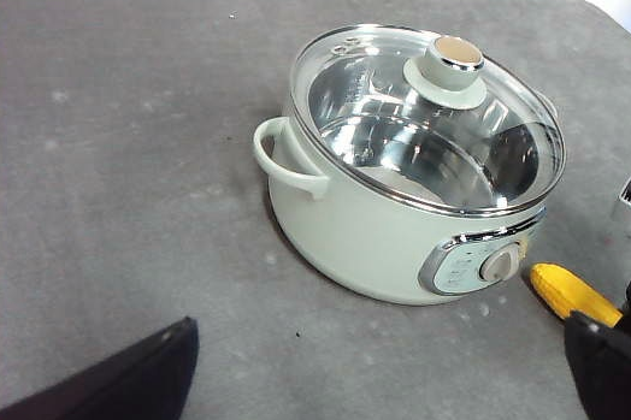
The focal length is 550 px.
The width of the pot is 8.7 in.
